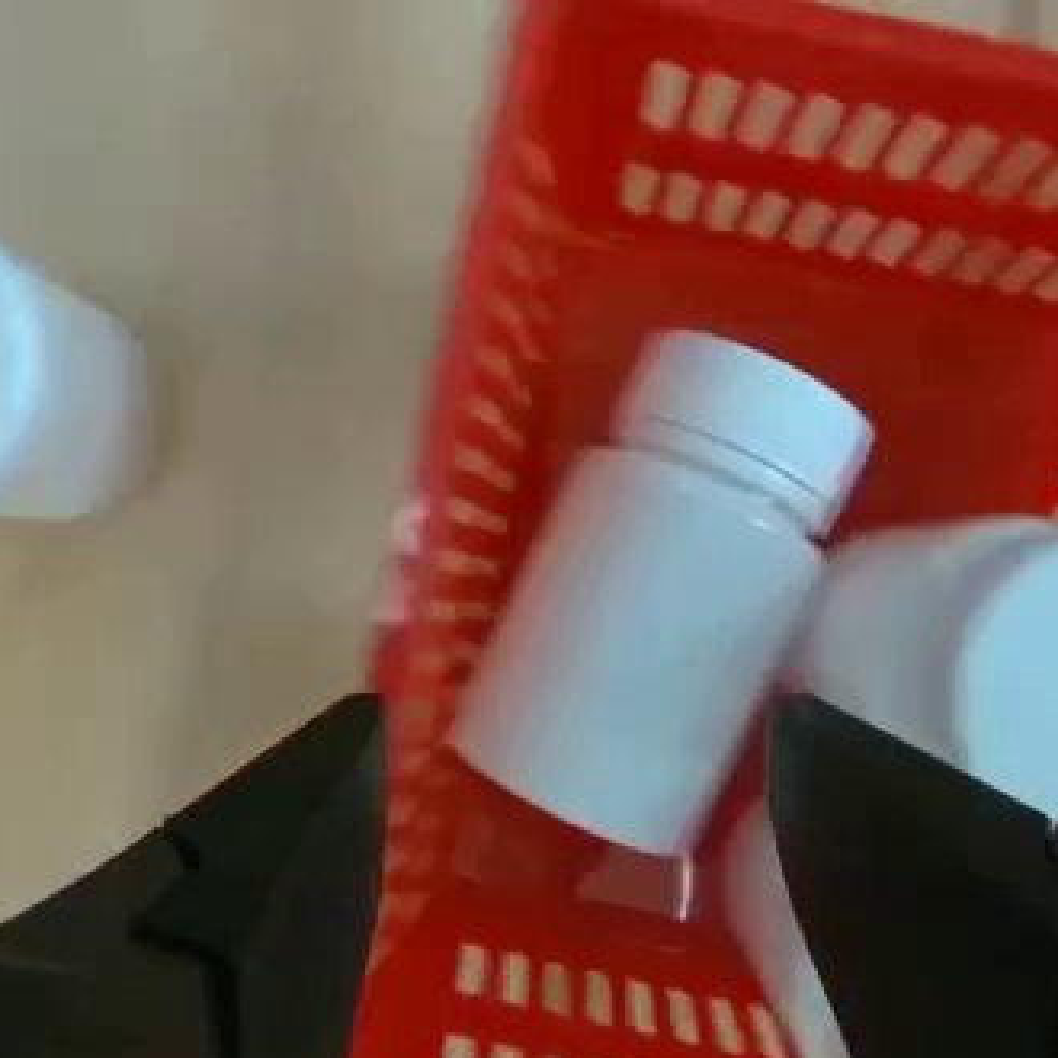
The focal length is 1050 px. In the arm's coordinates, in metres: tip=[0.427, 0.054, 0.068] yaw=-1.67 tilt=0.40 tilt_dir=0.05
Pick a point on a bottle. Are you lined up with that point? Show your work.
Bottle: at (674, 562)
Going straight down, the gripper lands at: (593, 711)
Gap right in the picture ≈ 0.011 m
Gap up in the picture ≈ 0.020 m
Picture right, in the arm's axes = (cos(yaw), sin(yaw)) = (cos(-1.67), sin(-1.67)) = (-0.099, -0.995)
Picture up, in the arm's axes = (-sin(yaw), cos(yaw)) = (0.995, -0.099)
Move = gap right · picture right + gap up · picture up = 0.011 · (-0.099, -0.995) + 0.020 · (0.995, -0.099) = (0.019, -0.013) m
Goal = tip + move = (0.427, 0.054) + (0.019, -0.013) = (0.446, 0.041) m
Length of the move = √(0.019² + (-0.013)²) = 0.023 m
Lined up (within 0.02 m)? 0.023 ≥ 0.02, so no
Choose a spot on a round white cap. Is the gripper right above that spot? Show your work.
Round white cap: at (751, 415)
Going straight down, the gripper lands at: (593, 711)
Gap right in the picture ≈ 0.021 m
Gap up in the picture ≈ 0.040 m
Picture right, in the arm's axes = (cos(yaw), sin(yaw)) = (cos(-1.67), sin(-1.67)) = (-0.099, -0.995)
Picture up, in the arm's axes = (-sin(yaw), cos(yaw)) = (0.995, -0.099)
Move = gap right · picture right + gap up · picture up = 0.021 · (-0.099, -0.995) + 0.040 · (0.995, -0.099) = (0.038, -0.025) m
Goal = tip + move = (0.427, 0.054) + (0.038, -0.025) = (0.465, 0.029) m
Length of the move = √(0.038² + (-0.025)²) = 0.045 m
Lined up (within 0.02 m)? 0.045 ≥ 0.02, so no
